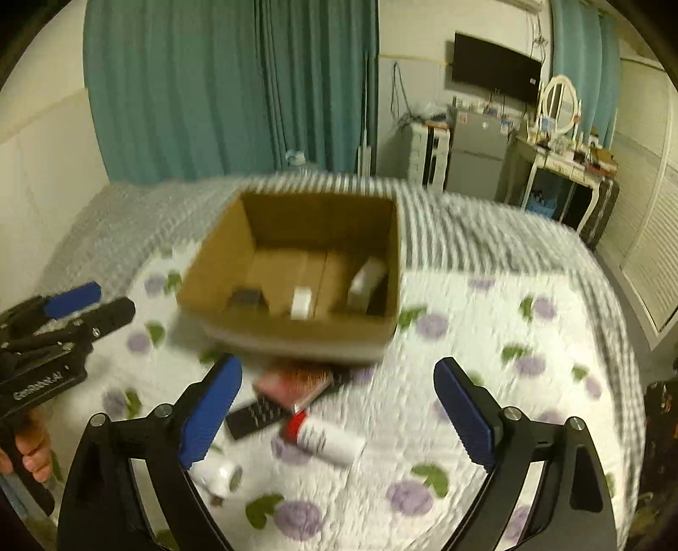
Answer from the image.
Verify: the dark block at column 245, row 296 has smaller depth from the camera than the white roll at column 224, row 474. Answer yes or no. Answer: No
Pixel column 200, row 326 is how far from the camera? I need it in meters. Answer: I'd estimate 0.315 meters.
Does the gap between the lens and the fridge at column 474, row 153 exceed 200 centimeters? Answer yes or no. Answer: No
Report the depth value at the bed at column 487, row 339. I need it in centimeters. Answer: Approximately 29.3 centimeters.
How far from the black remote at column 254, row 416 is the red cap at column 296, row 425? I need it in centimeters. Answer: Looks like 5.0 centimeters.
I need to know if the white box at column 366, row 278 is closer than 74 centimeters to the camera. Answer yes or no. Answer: Yes
